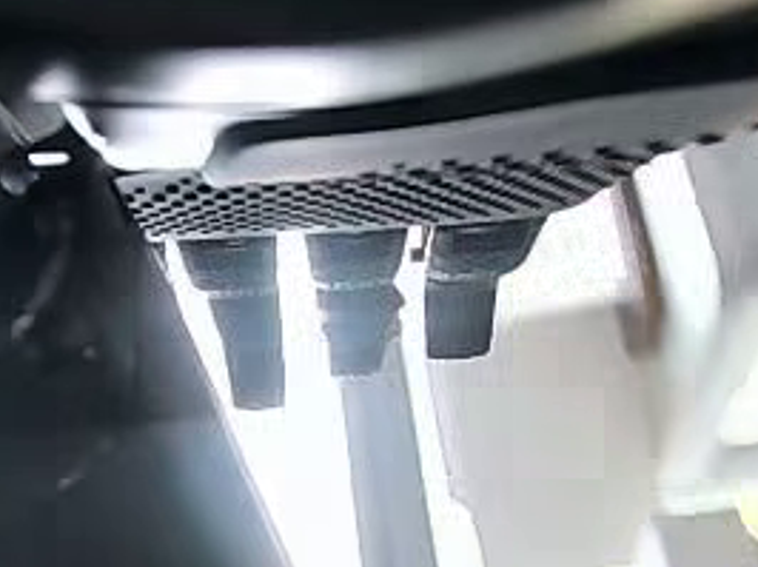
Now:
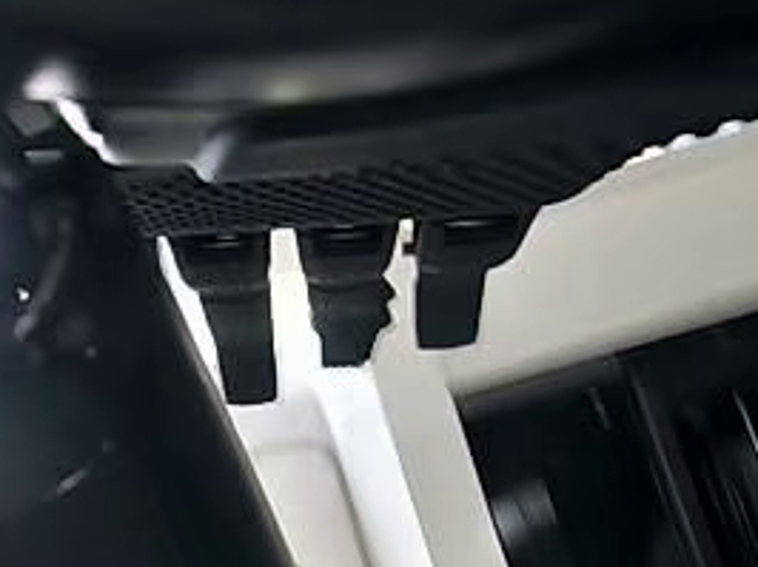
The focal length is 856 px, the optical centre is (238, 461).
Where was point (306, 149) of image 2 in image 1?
on the gripper
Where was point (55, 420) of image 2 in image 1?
on the gripper
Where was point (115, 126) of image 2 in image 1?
on the gripper
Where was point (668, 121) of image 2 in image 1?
on the gripper
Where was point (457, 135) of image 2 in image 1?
on the gripper
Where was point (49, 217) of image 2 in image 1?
on the gripper
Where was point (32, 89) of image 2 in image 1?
on the gripper
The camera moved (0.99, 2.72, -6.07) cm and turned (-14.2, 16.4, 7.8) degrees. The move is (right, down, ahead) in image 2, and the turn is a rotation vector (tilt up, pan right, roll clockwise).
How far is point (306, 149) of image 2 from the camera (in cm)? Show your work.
Match in image 1: it moves with the camera, so can't triangulate
Estimated depth ≈ 6.3 cm
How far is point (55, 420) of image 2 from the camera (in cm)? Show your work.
Match in image 1: it moves with the camera, so can't triangulate
Estimated depth ≈ 6.2 cm
